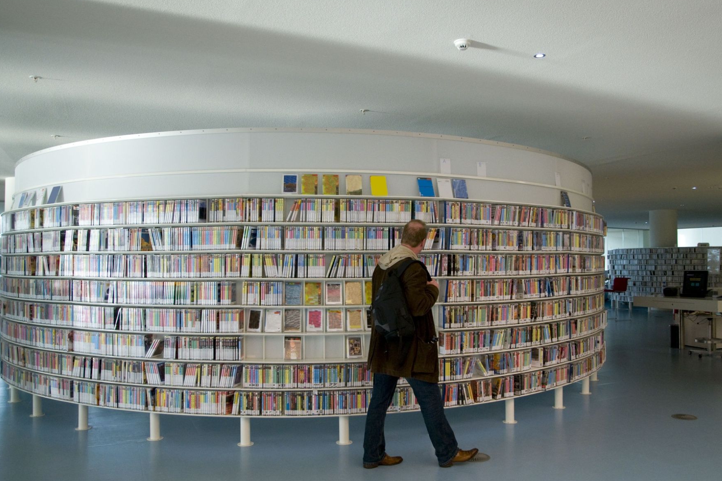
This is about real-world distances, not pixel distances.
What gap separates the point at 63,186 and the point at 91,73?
1166mm

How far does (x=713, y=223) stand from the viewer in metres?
22.7

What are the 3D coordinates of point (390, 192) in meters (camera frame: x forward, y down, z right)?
(5.02, -0.41, 0.26)

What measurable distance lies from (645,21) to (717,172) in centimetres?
768

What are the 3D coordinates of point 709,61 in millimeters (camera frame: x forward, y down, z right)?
(4443, -1393, 2713)

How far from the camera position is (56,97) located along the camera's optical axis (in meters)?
5.73

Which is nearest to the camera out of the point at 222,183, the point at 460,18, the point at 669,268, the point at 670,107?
the point at 460,18

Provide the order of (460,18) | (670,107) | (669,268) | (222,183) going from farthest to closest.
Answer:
(669,268)
(670,107)
(222,183)
(460,18)

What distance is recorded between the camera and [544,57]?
447 cm

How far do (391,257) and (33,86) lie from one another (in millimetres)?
3705

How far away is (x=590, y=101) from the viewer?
221 inches

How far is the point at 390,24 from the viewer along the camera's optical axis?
3913mm

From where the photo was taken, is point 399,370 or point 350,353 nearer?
point 399,370

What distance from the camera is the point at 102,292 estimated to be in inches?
203

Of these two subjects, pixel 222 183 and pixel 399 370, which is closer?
pixel 399 370

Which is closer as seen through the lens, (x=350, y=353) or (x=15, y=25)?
(x=15, y=25)

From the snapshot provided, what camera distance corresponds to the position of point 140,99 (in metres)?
5.76

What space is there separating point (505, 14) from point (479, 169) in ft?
5.94

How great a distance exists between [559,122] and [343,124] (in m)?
2.47

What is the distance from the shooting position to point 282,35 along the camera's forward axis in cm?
412

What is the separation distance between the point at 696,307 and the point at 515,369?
5099 mm

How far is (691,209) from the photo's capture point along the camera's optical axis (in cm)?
1727

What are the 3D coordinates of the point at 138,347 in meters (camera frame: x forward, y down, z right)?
(5.02, 0.90, -1.86)
